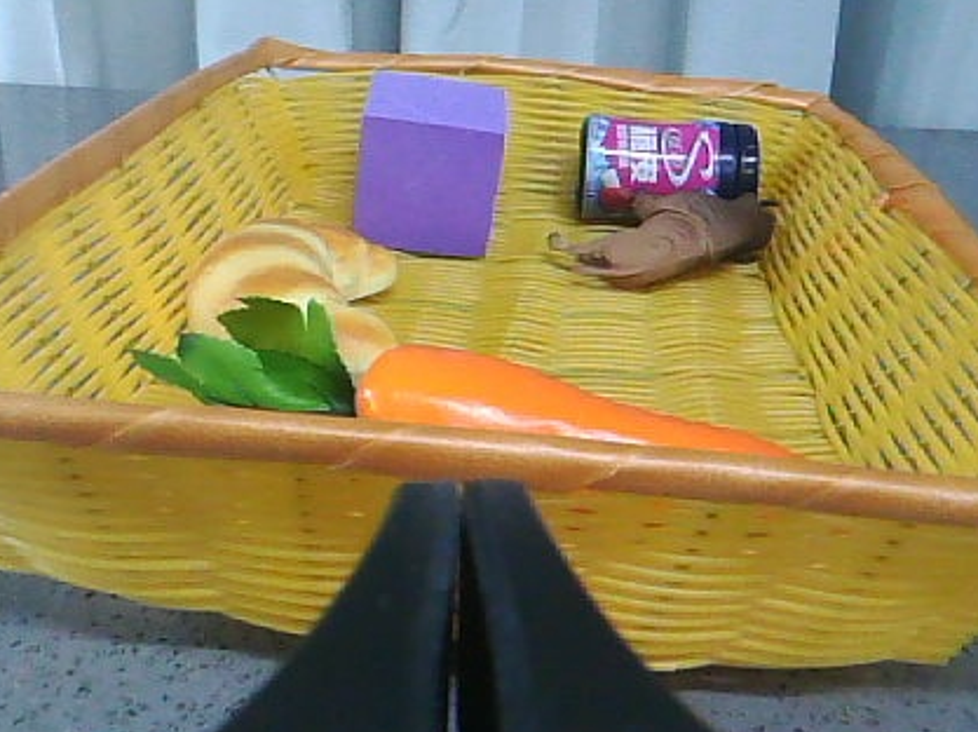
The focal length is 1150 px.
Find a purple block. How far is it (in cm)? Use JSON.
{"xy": [432, 130], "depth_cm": 46.4}
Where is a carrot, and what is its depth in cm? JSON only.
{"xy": [423, 383], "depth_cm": 30.4}
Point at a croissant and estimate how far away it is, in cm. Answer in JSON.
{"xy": [287, 259], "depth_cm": 37.5}
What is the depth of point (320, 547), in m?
0.245
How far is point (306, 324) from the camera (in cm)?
33.0
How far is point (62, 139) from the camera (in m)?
0.632
